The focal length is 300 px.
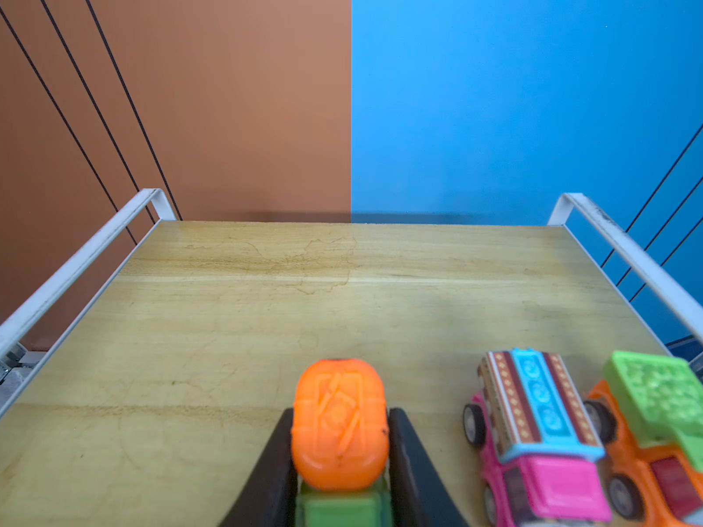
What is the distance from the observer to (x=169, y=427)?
118 mm

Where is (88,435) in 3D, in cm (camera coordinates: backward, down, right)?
(-11.5, 6.3, -10.3)

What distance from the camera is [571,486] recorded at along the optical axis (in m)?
0.081

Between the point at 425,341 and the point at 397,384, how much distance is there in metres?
0.026

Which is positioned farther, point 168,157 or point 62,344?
point 168,157

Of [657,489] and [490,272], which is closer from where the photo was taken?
[657,489]

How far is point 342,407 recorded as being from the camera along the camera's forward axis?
3.07 inches

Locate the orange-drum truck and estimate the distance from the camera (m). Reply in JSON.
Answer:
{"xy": [339, 442], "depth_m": 0.073}

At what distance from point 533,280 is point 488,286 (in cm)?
2.8

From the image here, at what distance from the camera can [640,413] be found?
0.098 m

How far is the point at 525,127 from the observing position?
0.276m

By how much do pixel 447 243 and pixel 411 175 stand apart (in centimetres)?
13.4

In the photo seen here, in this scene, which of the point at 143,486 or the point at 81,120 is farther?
the point at 81,120

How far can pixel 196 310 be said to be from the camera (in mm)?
157

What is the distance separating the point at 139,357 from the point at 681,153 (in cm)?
47.0

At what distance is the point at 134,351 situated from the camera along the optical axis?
0.140 m

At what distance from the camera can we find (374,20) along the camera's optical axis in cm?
22.4

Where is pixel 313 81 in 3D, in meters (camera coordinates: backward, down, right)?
(-0.251, -0.148, -0.033)
